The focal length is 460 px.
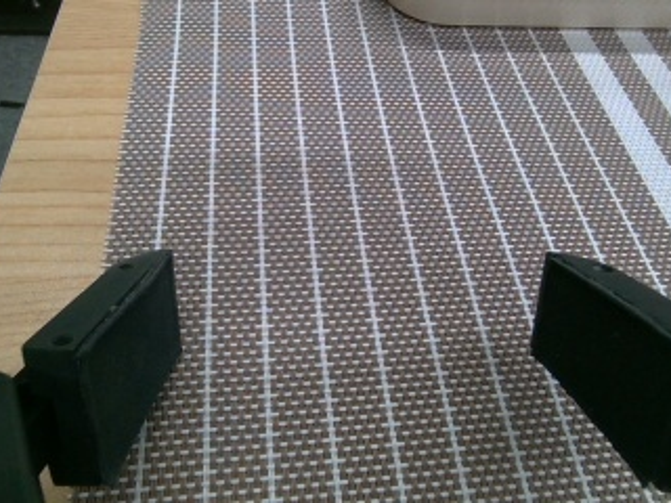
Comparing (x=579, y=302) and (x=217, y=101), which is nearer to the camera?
(x=579, y=302)

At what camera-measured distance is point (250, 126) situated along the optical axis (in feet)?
0.444

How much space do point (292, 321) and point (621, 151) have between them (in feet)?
0.385

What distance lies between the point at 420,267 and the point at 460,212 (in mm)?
22

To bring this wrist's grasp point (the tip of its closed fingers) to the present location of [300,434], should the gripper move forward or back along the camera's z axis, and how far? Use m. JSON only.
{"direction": "back", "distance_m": 0.018}

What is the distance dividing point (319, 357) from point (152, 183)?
66 millimetres

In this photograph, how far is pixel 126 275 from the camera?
0.255 ft

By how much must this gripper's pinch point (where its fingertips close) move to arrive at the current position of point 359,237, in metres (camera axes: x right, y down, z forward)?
(0.001, -0.010, 0.007)

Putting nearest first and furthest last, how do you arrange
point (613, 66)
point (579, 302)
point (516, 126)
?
point (579, 302)
point (516, 126)
point (613, 66)

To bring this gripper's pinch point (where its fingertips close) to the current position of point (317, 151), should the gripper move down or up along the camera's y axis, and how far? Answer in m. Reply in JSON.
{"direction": "up", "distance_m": 0.036}

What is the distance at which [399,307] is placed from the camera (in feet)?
0.366

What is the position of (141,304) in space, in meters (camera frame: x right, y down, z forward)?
(-0.032, 0.009, 0.073)

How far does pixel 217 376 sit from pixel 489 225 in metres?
0.081

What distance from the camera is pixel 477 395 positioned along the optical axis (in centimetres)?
10.3

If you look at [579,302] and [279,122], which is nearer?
[579,302]

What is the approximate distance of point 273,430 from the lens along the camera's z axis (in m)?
0.095

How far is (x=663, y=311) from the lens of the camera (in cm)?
7.1

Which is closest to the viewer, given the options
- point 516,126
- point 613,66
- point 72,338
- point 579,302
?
point 72,338

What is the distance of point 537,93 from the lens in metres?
0.155

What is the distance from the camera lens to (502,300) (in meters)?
0.115

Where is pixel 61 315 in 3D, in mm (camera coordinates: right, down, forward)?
(-41, 10, 66)

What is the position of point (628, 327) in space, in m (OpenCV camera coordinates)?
(0.045, 0.012, 0.072)

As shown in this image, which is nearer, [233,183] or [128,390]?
[128,390]

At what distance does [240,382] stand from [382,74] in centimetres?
10.9

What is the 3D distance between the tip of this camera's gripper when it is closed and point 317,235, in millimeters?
16

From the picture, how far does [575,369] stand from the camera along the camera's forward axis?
8.3 cm
